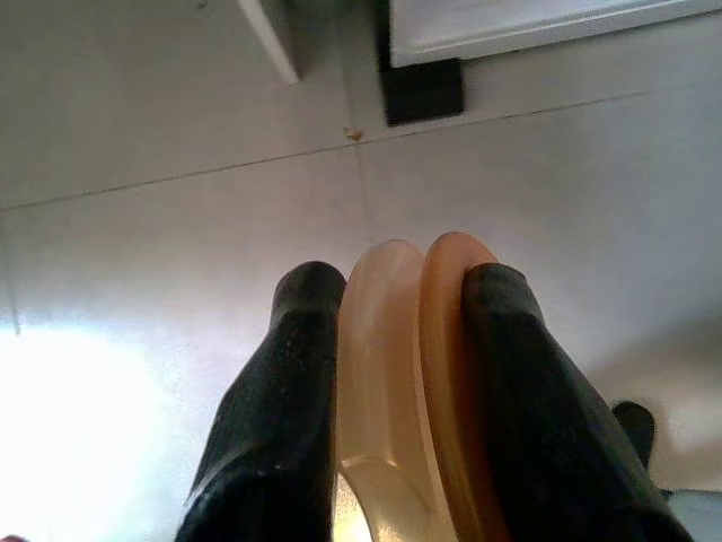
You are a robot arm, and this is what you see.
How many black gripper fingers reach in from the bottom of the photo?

Two.

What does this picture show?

A view down at a pale tiled floor, with two black gripper fingers on either side of a pair of smooth, rounded pieces, one cream and one orange-brown.

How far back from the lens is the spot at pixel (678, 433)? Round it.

about 67 cm

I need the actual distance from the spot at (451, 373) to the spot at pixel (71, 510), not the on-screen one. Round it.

about 89 cm

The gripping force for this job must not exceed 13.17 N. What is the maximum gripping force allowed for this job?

The maximum gripping force allowed is 13.17 N.

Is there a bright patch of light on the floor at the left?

Yes, there is.

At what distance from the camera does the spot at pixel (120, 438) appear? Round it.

about 72 cm

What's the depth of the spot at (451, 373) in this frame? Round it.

about 7 cm

